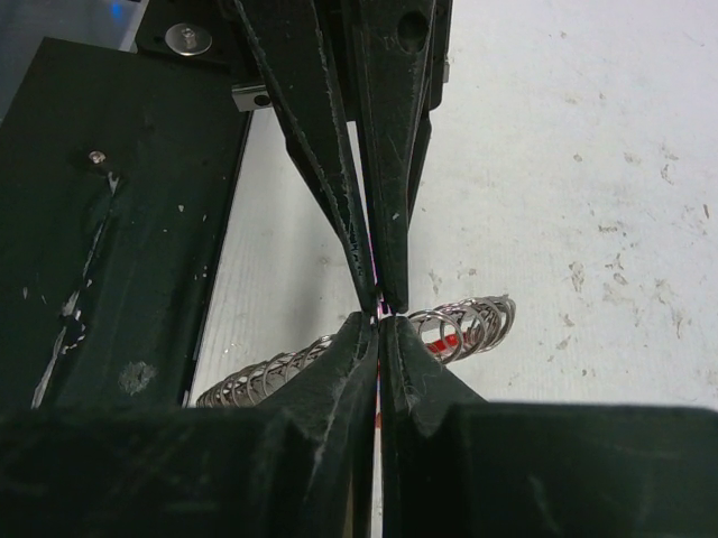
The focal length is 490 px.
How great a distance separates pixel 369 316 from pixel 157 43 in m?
0.291

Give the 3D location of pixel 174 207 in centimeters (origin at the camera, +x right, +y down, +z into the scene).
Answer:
(-10.8, -3.6, 29.2)

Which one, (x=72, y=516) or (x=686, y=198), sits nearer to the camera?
(x=72, y=516)

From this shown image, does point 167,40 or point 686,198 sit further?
point 686,198

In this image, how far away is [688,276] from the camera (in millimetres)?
332

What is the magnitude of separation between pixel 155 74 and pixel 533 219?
272 millimetres

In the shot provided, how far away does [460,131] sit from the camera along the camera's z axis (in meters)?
0.353

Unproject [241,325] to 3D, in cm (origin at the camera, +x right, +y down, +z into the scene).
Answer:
(-6.4, 3.1, 27.0)

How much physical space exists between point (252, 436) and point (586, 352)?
0.982ft

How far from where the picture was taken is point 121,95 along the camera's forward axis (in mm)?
317

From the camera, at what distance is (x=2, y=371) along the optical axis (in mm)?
242

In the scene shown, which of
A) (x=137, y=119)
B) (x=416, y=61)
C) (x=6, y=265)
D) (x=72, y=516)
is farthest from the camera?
(x=137, y=119)

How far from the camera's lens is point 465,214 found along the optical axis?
1.061 feet

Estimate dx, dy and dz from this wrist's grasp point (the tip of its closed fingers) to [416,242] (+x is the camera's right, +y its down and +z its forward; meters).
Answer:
(0.031, -0.035, 0.160)

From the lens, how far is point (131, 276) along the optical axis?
272 millimetres

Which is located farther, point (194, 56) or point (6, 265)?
point (194, 56)

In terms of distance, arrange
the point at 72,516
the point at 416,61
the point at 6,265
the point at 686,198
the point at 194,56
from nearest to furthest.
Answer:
the point at 72,516 < the point at 416,61 < the point at 6,265 < the point at 194,56 < the point at 686,198

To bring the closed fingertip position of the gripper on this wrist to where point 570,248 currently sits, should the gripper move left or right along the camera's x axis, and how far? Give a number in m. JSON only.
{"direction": "right", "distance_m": 0.139}

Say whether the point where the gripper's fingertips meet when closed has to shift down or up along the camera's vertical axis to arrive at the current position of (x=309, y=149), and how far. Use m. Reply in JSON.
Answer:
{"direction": "up", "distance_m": 0.050}

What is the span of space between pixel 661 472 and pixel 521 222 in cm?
31.5

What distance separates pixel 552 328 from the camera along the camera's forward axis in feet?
0.977

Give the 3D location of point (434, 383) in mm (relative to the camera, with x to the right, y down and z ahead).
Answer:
(14, 21, 89)

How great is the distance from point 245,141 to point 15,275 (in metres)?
0.148

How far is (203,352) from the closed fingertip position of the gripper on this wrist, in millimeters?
145

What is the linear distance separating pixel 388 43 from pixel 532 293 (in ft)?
0.735

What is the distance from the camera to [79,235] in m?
0.275

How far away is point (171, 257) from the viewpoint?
0.919 ft
